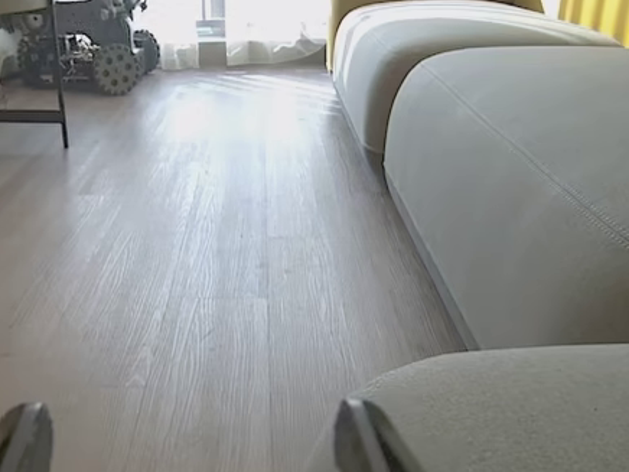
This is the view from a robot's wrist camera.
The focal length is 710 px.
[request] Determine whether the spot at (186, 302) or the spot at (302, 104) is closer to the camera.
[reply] spot at (186, 302)
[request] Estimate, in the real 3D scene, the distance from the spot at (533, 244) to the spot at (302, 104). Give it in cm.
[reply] 219
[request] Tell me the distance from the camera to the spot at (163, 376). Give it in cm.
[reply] 106
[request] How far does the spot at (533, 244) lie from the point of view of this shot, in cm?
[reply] 82
